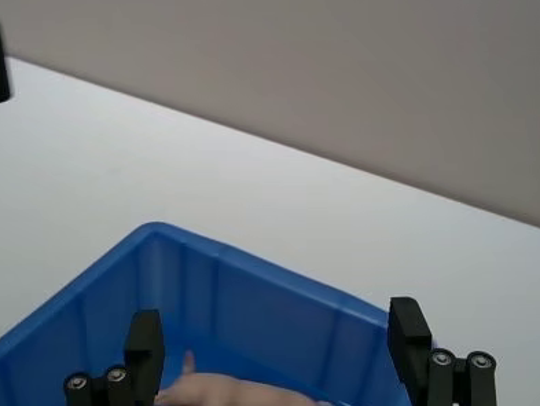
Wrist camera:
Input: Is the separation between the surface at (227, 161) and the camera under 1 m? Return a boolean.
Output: True
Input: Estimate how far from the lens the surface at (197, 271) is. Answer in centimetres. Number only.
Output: 31.5
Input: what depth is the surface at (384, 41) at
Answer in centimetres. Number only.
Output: 47.1
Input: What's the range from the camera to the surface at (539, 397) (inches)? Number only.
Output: 13.3
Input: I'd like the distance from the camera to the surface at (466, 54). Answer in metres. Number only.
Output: 0.445
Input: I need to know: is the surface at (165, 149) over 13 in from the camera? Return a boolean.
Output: True
